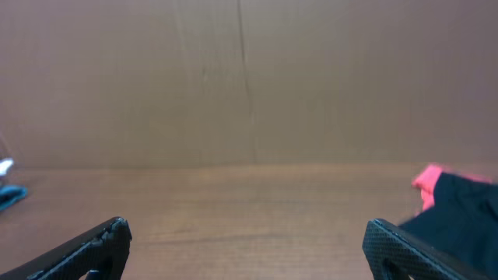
Operator: Going 200 mm along the direction the fingers point: short of the black garment near <459, 206> still?
a) No
b) Yes
Robot: b) Yes
Operator: Is the target, the black garment near <459, 206>, left or right of where the fingers are?
a) left
b) right
Robot: b) right
